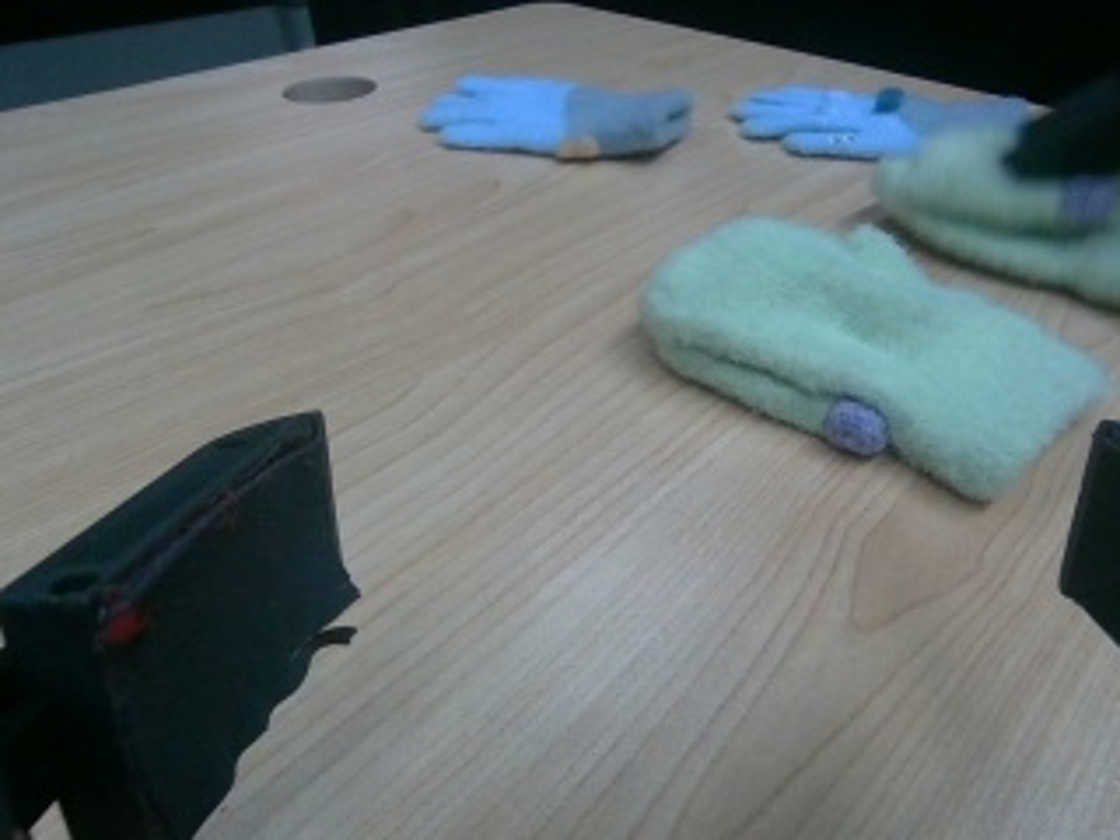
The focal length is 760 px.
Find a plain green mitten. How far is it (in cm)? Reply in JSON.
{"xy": [796, 316], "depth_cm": 20.1}
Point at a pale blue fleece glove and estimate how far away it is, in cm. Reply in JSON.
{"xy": [827, 124], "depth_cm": 35.4}
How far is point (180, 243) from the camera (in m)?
0.274
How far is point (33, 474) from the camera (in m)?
0.180
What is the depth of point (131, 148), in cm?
34.7
